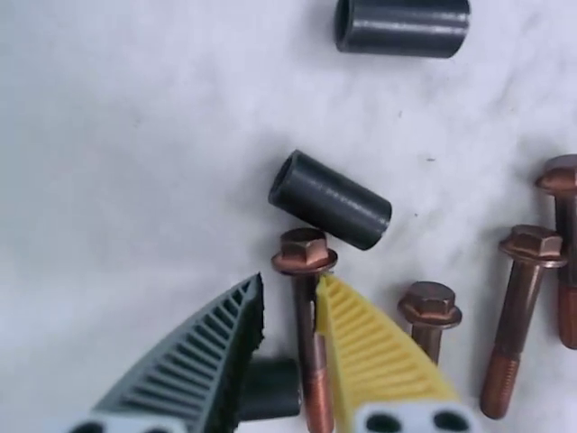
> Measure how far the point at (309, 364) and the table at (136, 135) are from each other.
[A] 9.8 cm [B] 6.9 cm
A
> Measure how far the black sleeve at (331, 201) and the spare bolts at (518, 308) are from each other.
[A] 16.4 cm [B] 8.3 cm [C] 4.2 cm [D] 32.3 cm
B
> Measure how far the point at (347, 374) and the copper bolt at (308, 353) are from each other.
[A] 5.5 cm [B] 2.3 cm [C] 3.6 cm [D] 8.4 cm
A
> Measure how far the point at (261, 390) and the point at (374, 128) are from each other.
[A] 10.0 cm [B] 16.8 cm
A
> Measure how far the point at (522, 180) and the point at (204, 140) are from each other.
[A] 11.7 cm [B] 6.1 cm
A
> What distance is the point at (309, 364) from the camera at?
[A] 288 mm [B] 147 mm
B
